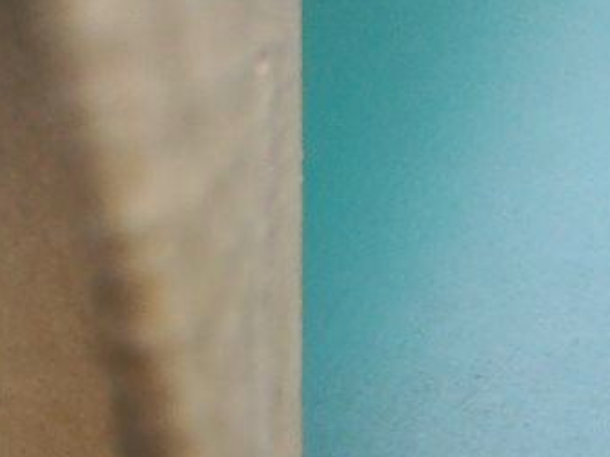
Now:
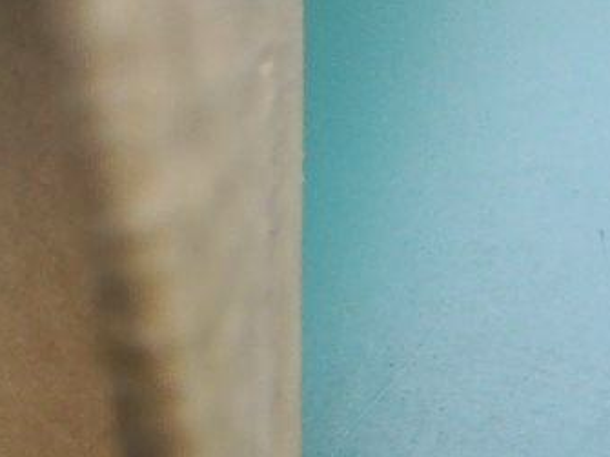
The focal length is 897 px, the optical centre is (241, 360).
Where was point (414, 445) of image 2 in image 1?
[494, 456]
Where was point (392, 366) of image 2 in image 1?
[477, 378]
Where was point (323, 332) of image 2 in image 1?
[409, 339]
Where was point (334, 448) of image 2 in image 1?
[413, 453]
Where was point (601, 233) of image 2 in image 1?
out of view
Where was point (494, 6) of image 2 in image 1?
[603, 30]
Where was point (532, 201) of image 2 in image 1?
out of view
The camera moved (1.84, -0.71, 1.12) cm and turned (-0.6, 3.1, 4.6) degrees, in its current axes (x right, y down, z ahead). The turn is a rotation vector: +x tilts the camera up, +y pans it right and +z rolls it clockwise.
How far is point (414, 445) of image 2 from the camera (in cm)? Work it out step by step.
Match in image 1: (494, 456)
Lens distortion: small
Corrected for the turn = (494, 456) rotated by (0.6, -3.1, -4.6) degrees = (449, 427)
Shift in x = 449 - 414 = 35 px
Pixels from centre = 449 - 241 = 208 px
Depth = (focal length * move right - pixels from centre * move ahead) / shift = (897 * 1.84 - 208 * 1.12) / 35 = (1650.48 - 232.96) / 35 = 1417.52 / 35 = 40.5 cm
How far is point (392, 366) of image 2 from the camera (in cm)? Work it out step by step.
Match in image 1: (477, 378)
Lens distortion: small
Corrected for the turn = (477, 378) rotated by (0.6, -3.1, -4.6) degrees = (426, 352)
Shift in x = 426 - 392 = 34 px
Pixels from centre = 426 - 241 = 185 px
Depth = (focal length * move right - pixels from centre * move ahead) / shift = (897 * 1.84 - 185 * 1.12) / 34 = (1650.48 - 207.2) / 34 = 1443.28 / 34 = 42.4 cm
